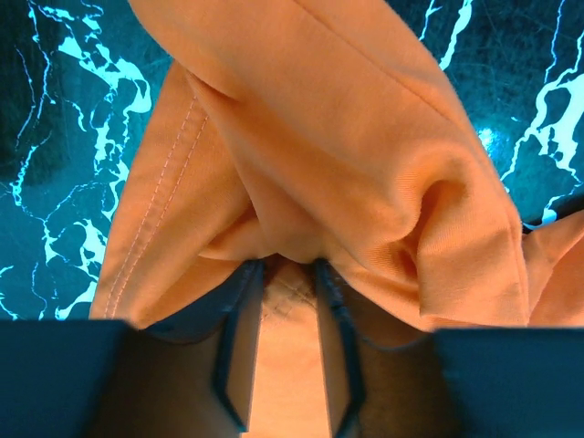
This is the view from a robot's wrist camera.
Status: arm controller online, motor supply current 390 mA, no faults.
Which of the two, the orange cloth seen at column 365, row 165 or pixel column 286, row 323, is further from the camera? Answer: pixel column 286, row 323
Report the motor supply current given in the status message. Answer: The motor supply current is 390 mA.
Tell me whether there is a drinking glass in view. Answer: No, there isn't.
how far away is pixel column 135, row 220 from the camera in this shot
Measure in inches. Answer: 5.4
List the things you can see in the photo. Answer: I can see an orange cloth, a dark marble-patterned surface with pale veins, and two gripper fingers.
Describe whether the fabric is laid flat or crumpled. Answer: The fabric is crumpled, with several folds in it.
